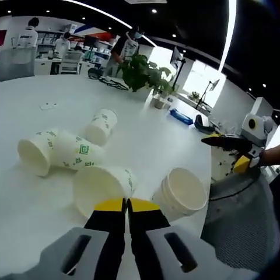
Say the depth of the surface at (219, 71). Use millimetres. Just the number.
3730
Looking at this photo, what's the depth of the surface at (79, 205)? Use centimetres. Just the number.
11.7
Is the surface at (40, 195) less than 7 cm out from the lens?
no
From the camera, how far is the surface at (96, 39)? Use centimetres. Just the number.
276.3
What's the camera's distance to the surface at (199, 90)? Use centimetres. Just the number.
474.3
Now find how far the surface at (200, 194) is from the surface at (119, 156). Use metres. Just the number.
0.204
